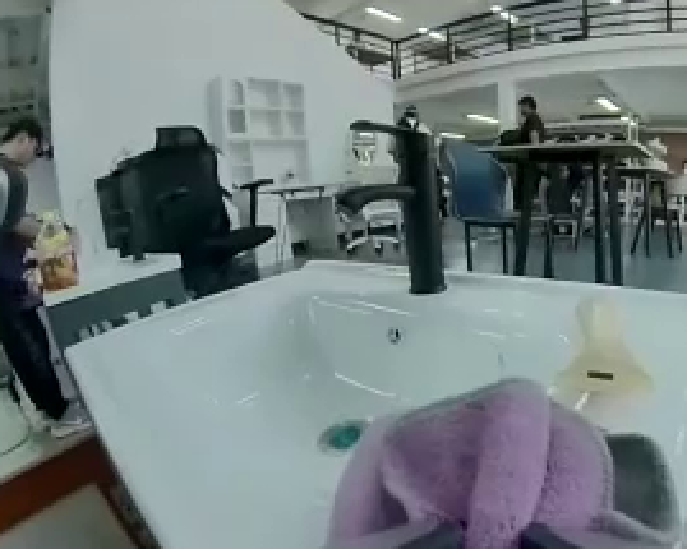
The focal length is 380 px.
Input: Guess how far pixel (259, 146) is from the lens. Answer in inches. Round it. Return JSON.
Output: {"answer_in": 168}
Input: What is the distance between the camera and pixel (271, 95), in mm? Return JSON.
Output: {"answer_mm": 4310}
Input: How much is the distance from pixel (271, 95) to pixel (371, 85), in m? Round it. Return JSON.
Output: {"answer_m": 1.73}
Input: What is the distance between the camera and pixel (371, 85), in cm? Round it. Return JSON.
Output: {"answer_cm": 542}
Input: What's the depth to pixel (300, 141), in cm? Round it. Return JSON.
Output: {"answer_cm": 462}
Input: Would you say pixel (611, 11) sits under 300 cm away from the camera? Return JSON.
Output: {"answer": false}
